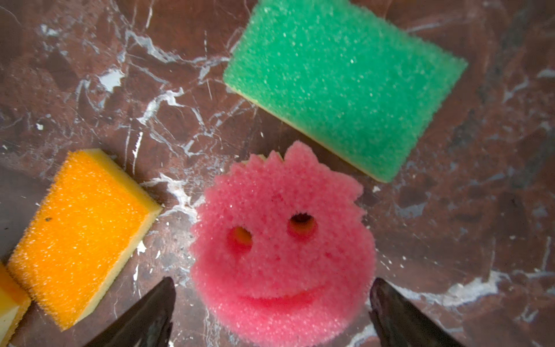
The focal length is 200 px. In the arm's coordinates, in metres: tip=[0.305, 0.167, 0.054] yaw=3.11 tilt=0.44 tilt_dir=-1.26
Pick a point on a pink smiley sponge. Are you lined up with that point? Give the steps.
Pink smiley sponge: at (282, 240)
Going straight down, the gripper lands at: (274, 276)
Offset right in the picture ≈ 0.003 m
Offset up in the picture ≈ 0.018 m
Picture right, in the arm's axes = (cos(yaw), sin(yaw)) = (cos(3.11), sin(3.11)) = (-1.000, 0.032)
Picture up, in the arm's axes = (-sin(yaw), cos(yaw)) = (-0.032, -1.000)
Move = offset right × picture right + offset up × picture up = 0.003 × (-1.000, 0.032) + 0.018 × (-0.032, -1.000) = (-0.004, -0.018) m
Target = tip + move = (0.305, 0.167) + (-0.004, -0.018) = (0.301, 0.149) m
Distance to move = √((-0.004)² + (-0.018)²) = 0.018 m
Lined up (within 0.02 m)? 0.018 < 0.02, so yes
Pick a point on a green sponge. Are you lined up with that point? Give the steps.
Green sponge: at (342, 81)
Going straight down, the gripper lands at: (274, 276)
Offset right in the picture ≈ 0.035 m
Offset up in the picture ≈ 0.098 m
Picture right, in the arm's axes = (cos(yaw), sin(yaw)) = (cos(3.11), sin(3.11)) = (-1.000, 0.032)
Picture up, in the arm's axes = (-sin(yaw), cos(yaw)) = (-0.032, -1.000)
Move = offset right × picture right + offset up × picture up = 0.035 × (-1.000, 0.032) + 0.098 × (-0.032, -1.000) = (-0.038, -0.097) m
Target = tip + move = (0.305, 0.167) + (-0.038, -0.097) = (0.267, 0.070) m
Distance to move = √((-0.038)² + (-0.097)²) = 0.104 m
Lined up (within 0.02 m)? 0.104 ≥ 0.02, so no
